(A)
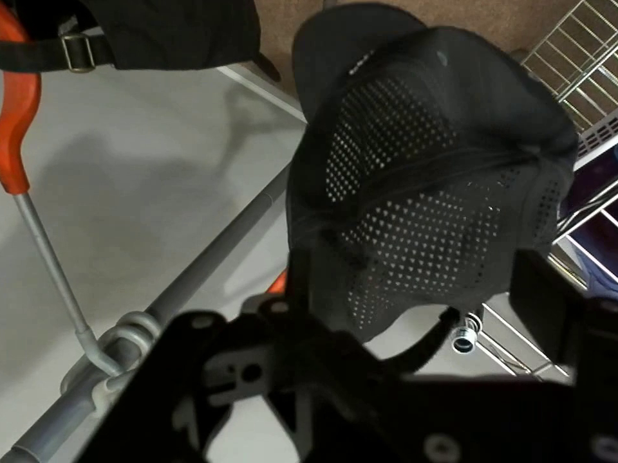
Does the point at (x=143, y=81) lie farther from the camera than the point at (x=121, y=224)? Yes.
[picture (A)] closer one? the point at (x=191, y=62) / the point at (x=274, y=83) The point at (x=191, y=62).
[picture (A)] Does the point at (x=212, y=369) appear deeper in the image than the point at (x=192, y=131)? No.
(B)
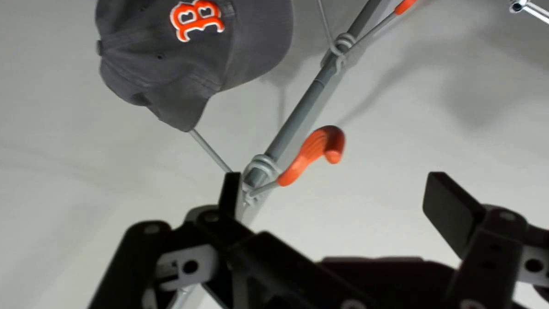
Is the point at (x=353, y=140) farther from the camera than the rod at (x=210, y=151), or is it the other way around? The point at (x=353, y=140).
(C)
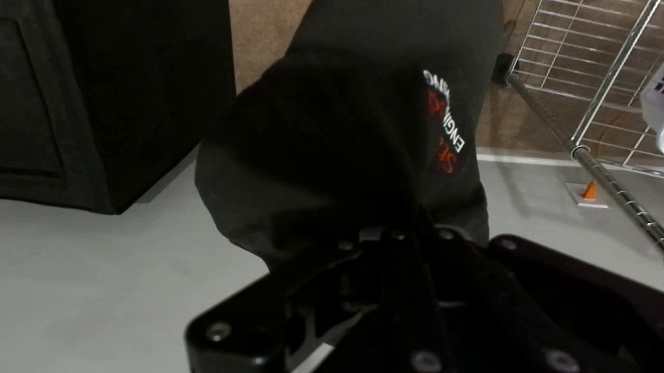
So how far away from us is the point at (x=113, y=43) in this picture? 692 millimetres.
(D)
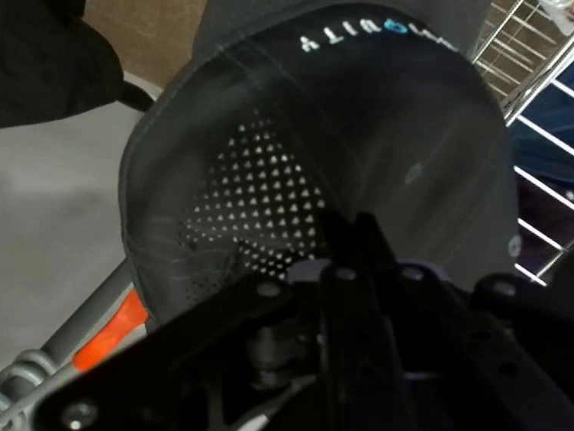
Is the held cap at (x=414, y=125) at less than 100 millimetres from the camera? No.
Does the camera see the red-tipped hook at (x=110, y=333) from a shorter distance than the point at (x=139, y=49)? Yes.
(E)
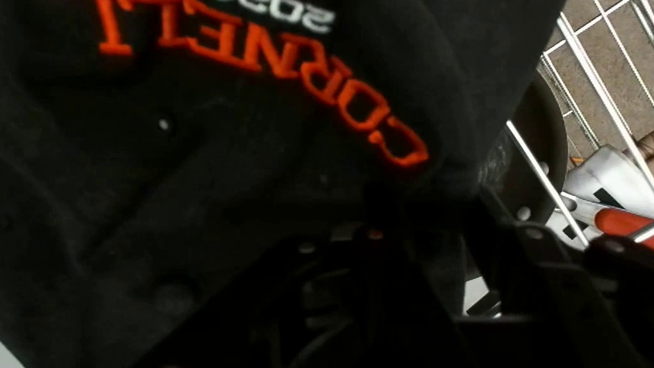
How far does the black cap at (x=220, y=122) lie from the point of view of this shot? 146 millimetres.
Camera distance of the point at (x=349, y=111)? 140 millimetres.
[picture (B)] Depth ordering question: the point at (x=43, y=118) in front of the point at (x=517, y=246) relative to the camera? No.
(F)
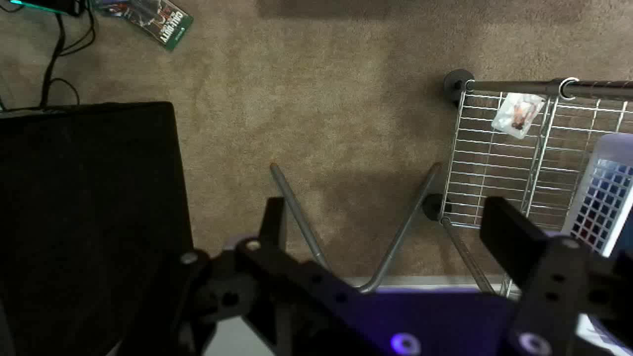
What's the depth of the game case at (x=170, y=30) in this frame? 1092 millimetres.
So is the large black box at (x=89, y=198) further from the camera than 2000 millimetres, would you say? No.
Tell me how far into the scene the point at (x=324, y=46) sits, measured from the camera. 1112 millimetres.
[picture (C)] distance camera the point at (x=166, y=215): 957 millimetres.
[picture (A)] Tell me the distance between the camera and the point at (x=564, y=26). 986 millimetres.
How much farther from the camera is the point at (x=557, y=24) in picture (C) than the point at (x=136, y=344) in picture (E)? 835 millimetres.
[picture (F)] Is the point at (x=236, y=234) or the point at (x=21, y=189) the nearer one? The point at (x=21, y=189).
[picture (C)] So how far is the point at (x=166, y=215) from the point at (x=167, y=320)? 329 millimetres.
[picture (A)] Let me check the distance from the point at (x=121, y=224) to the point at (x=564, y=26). 968 millimetres.
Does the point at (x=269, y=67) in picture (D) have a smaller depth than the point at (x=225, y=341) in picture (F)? Yes.
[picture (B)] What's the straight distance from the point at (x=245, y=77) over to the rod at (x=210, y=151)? 105 millimetres.
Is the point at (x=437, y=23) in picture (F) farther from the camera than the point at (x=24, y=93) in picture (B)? Yes.
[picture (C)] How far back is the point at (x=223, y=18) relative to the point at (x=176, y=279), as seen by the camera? 357 millimetres.
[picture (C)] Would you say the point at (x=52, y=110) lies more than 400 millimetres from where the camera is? Yes.
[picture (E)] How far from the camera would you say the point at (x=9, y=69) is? 143 millimetres.
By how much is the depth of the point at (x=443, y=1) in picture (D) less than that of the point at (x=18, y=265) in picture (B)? 380 millimetres.
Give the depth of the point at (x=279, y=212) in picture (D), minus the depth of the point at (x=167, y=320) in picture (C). -530 millimetres.
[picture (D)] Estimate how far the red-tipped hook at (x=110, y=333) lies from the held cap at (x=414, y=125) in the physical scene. 255 millimetres.
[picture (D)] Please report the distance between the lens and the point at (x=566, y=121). 554 millimetres.
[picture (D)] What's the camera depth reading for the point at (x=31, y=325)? 764 millimetres.
